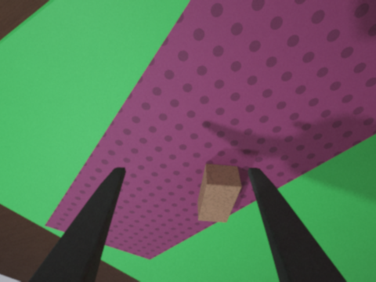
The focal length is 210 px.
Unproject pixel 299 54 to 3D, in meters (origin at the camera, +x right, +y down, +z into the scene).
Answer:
(0.089, -0.069, 0.170)

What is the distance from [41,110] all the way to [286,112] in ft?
0.81

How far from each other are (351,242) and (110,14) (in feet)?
1.61

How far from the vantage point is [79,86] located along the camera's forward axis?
19.1 cm

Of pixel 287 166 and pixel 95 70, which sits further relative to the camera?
pixel 287 166

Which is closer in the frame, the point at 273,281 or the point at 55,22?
the point at 55,22

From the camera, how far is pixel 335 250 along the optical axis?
0.40 metres

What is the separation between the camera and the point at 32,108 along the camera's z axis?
20.8cm

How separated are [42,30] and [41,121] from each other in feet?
0.32

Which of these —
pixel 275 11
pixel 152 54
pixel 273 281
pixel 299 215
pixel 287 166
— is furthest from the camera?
pixel 273 281

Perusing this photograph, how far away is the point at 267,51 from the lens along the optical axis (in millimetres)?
168

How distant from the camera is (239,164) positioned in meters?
0.25

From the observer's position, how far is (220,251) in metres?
0.41

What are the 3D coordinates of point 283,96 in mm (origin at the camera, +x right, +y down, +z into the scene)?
(87, -41, 193)

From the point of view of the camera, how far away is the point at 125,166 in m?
0.26

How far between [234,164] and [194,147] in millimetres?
56

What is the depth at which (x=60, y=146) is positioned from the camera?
0.24 meters

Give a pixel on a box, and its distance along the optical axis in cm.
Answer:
(217, 192), 23.7 cm
